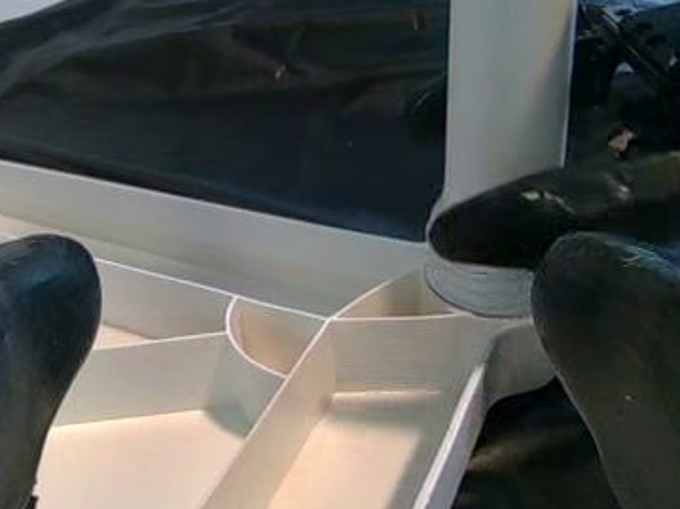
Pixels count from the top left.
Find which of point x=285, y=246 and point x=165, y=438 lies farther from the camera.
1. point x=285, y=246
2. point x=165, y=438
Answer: 1
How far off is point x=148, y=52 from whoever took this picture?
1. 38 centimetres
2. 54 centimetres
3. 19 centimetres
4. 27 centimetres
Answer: 2
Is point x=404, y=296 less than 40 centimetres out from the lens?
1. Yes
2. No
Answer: 1
